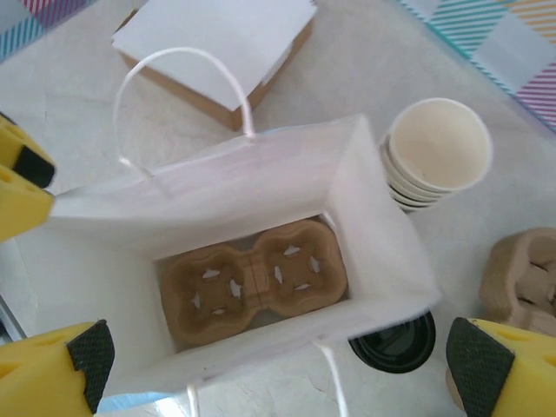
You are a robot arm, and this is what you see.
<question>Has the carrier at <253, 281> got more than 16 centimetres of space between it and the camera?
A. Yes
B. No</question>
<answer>A. Yes</answer>
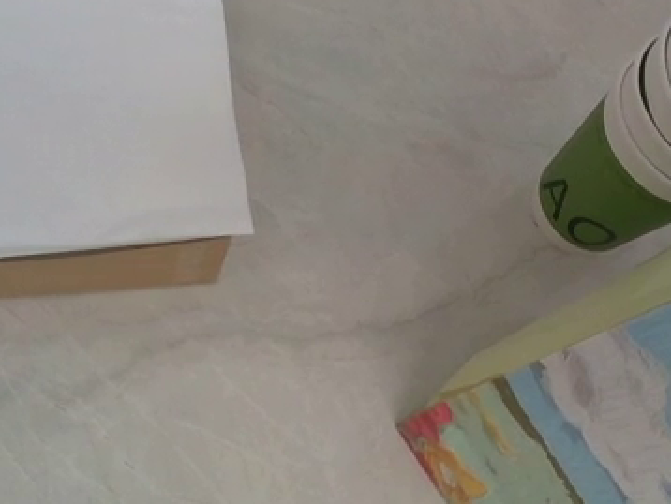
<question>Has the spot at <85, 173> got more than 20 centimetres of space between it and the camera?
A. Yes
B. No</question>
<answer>A. Yes</answer>
